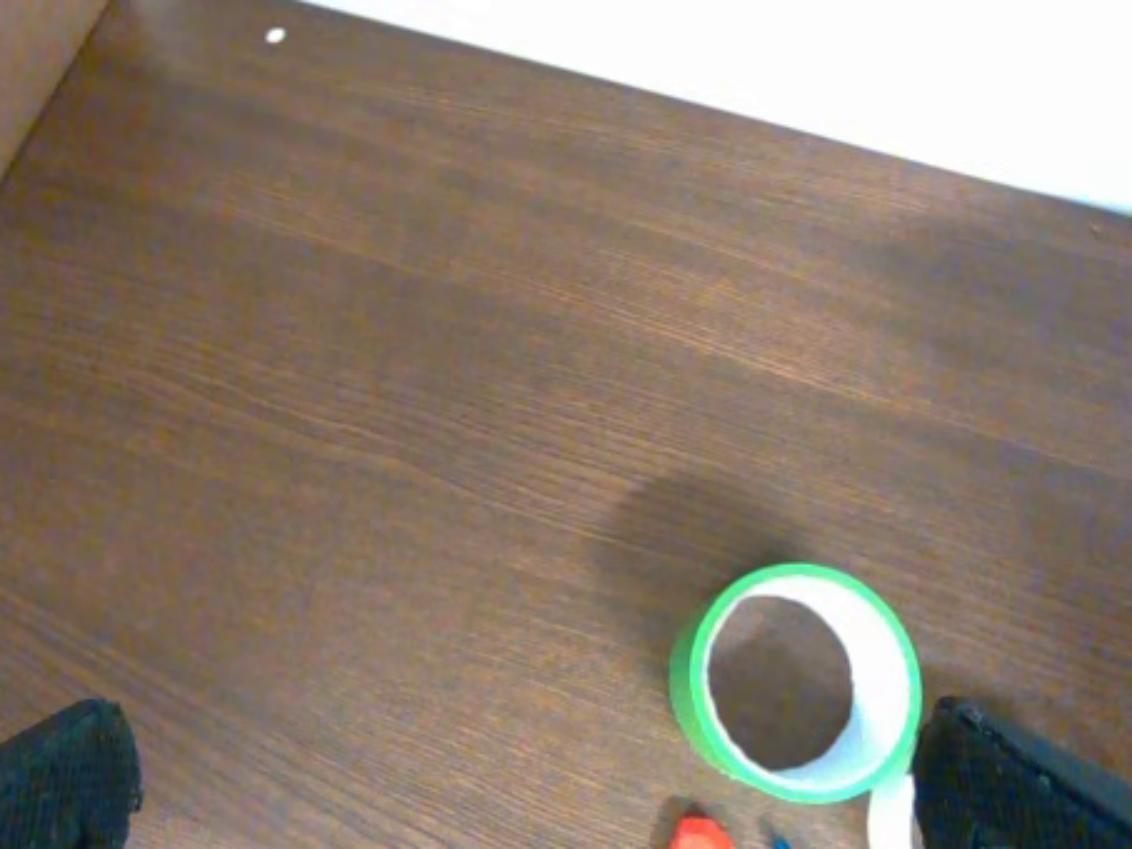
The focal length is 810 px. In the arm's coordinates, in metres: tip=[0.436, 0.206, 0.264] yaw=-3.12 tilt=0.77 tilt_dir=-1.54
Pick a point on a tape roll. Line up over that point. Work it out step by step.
Tape roll: at (865, 757)
Where the gripper would land: (534, 721)
Error right in the picture: about 0.131 m
Error up in the picture: about -0.013 m
Picture right, in the arm's axes = (cos(yaw), sin(yaw)) = (cos(-3.12), sin(-3.12)) = (-1.000, -0.022)
Picture up, in the arm's axes = (-sin(yaw), cos(yaw)) = (0.022, -1.000)
Move = error right * picture right + error up * picture up = 0.131 * (-1.000, -0.022) + (-0.013) * (0.022, -1.000) = (-0.131, 0.010) m
Target = tip + move = (0.436, 0.206) + (-0.131, 0.010) = (0.305, 0.216) m
Distance to move = sqrt((-0.131)^2 + 0.010^2) = 0.131 m
Lined up before moving (within 0.02 m)? 0.131 >= 0.02, so no
